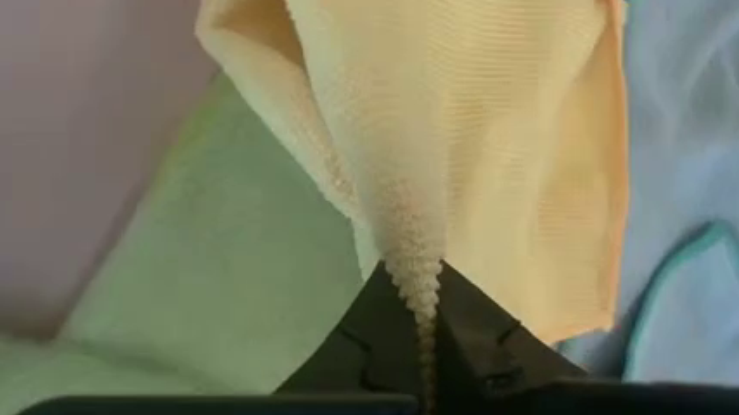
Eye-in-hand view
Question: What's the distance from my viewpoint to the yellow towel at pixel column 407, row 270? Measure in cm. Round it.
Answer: 10 cm

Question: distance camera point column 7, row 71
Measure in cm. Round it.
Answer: 13 cm

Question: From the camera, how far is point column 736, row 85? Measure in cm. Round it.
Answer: 27 cm

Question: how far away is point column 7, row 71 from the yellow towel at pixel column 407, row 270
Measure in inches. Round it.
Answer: 4 in

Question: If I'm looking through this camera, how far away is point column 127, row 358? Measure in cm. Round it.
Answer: 16 cm

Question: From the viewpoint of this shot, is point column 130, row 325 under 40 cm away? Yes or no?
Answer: yes

